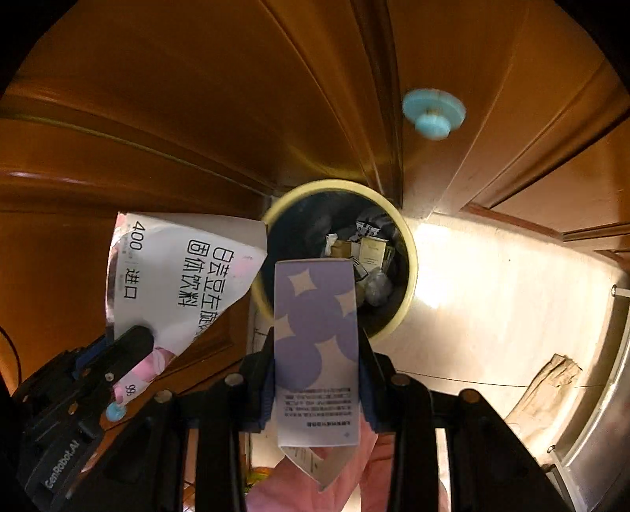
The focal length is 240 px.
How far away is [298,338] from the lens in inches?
3.82

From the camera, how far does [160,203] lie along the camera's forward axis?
0.295m

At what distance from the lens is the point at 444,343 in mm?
476

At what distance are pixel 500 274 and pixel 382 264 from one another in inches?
11.00

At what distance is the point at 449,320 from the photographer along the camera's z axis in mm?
469

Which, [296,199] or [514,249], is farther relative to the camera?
[514,249]

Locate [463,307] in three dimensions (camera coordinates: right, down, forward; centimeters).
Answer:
(32.4, 8.1, 45.6)

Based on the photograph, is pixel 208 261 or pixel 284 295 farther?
pixel 208 261

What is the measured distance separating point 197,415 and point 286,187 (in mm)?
441

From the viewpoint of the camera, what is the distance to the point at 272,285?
1.286ft

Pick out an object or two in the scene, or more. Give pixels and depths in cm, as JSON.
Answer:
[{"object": "bin", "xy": [410, 252], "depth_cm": 28.8}, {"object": "box", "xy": [315, 315], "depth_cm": 10.0}]

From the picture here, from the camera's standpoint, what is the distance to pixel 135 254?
4.16 inches

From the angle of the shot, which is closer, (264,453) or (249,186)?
(249,186)

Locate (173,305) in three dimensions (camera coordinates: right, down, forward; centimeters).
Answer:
(-8.7, 2.1, 12.9)

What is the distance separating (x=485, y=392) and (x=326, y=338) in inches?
24.24

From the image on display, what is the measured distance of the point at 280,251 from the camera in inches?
16.20

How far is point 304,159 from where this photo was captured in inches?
10.59
